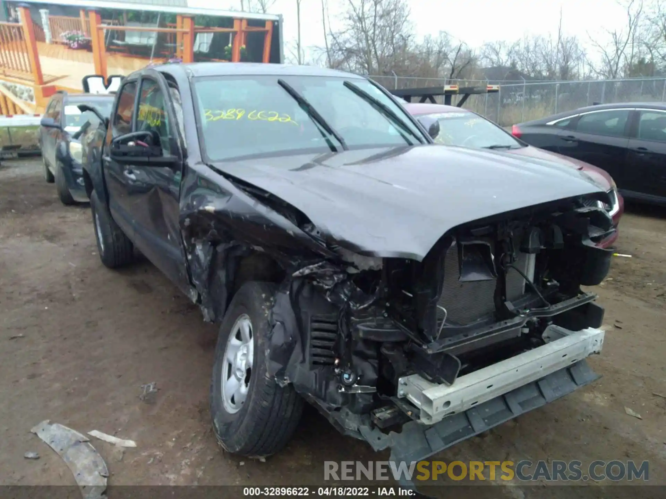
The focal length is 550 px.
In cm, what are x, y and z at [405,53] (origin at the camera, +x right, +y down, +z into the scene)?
(419, -1136, 3170)

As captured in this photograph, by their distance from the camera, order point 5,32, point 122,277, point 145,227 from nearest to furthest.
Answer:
point 145,227 → point 122,277 → point 5,32

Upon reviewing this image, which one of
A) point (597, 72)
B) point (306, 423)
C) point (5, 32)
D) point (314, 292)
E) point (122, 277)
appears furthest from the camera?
point (597, 72)

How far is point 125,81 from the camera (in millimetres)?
4719

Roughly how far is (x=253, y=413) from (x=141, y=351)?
1.82m

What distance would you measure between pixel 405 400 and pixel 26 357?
3.03 metres

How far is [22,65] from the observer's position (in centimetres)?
1355

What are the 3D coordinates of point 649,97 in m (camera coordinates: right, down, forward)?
(10.26, -4.91, 17.70)

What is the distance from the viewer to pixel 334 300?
7.52 ft

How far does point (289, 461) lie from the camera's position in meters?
2.82

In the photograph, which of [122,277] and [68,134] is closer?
[122,277]

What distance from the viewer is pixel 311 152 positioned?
331 cm

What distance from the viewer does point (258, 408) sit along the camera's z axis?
2.48 metres

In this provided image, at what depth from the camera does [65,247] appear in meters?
6.53

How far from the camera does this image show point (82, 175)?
7.98 m

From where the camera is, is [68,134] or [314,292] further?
[68,134]

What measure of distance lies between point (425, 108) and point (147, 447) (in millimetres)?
5789

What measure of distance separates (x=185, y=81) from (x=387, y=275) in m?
2.11

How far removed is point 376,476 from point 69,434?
172 centimetres

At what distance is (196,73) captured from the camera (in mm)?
3602

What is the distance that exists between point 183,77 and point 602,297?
3935 millimetres

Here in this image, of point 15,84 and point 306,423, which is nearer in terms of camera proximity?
point 306,423

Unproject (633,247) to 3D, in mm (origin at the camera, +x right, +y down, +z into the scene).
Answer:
(3449, -26, 6273)
